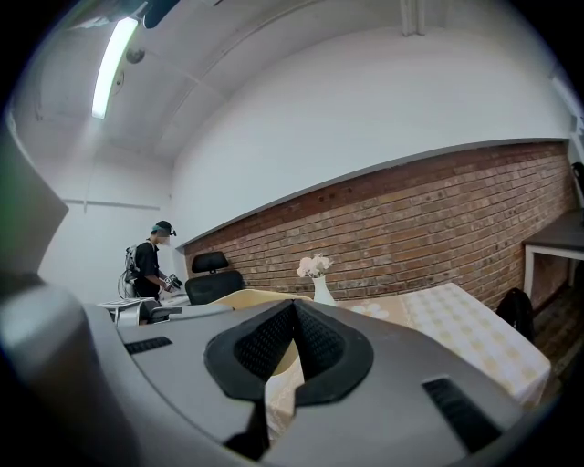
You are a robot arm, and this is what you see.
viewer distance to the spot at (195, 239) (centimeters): 161.6
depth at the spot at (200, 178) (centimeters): 146.1
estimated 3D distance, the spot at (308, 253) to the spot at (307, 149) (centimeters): 70.3
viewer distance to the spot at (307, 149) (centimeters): 81.3
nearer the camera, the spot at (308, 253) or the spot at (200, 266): spot at (308, 253)
